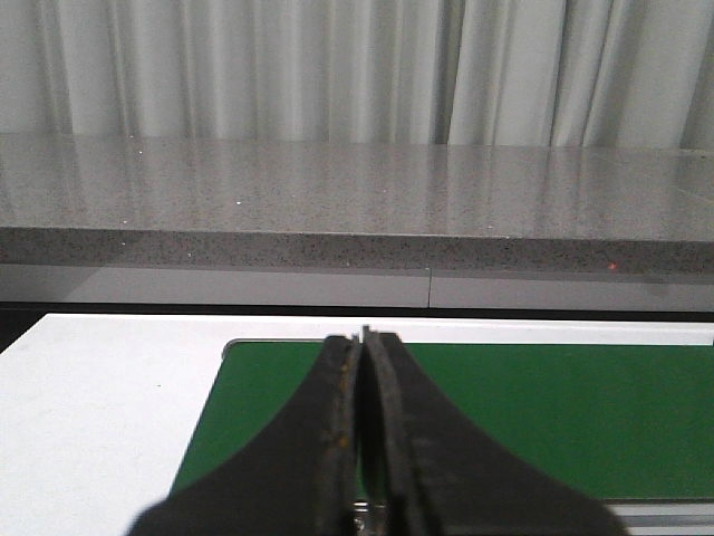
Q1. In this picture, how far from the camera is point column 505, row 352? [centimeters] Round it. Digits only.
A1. 40

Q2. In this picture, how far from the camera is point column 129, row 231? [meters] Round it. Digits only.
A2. 0.57

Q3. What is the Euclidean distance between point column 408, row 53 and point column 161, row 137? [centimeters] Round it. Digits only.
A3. 50

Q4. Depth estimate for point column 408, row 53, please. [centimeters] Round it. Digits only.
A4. 103

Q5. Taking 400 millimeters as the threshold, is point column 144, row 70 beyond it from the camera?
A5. Yes.

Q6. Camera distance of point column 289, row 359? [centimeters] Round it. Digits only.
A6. 39

